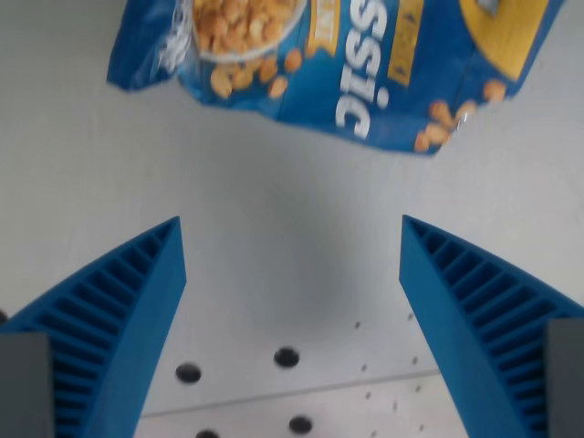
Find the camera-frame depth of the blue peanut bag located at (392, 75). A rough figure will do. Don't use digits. twenty-nine centimetres
